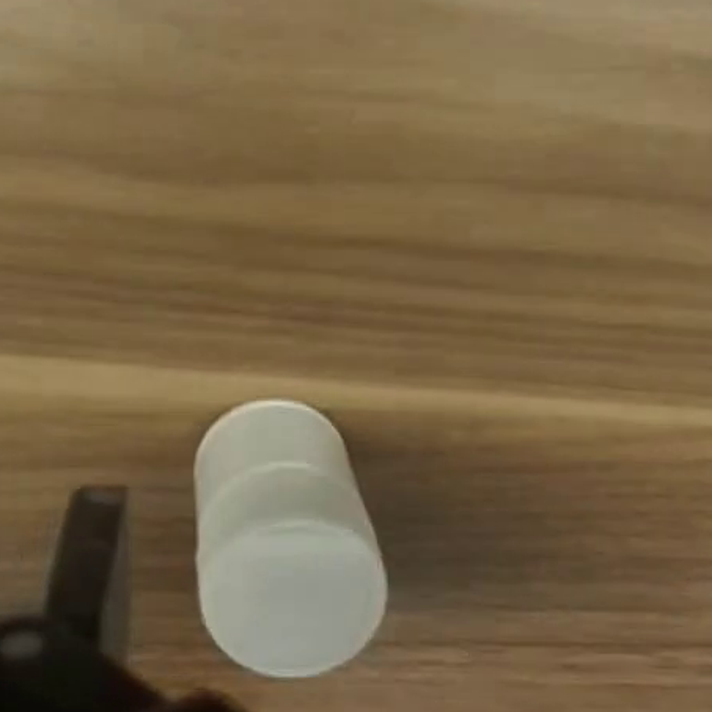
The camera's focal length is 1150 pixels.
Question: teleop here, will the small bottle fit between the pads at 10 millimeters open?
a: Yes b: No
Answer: b

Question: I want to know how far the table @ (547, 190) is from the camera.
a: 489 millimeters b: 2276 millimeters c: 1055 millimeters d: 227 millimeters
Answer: d

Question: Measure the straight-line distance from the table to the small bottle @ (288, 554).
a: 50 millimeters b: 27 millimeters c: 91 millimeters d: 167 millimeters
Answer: c

